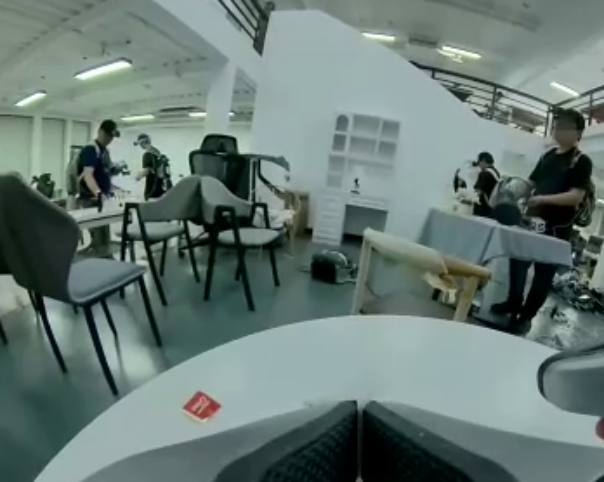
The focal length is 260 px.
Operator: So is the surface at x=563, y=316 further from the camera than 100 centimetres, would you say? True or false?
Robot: True.
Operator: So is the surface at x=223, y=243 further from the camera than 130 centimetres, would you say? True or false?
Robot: True.
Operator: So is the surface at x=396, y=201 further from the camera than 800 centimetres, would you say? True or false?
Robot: False.
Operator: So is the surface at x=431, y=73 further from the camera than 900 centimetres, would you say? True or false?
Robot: False.
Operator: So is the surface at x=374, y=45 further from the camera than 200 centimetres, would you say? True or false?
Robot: True.
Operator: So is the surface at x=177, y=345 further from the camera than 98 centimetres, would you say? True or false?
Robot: True.
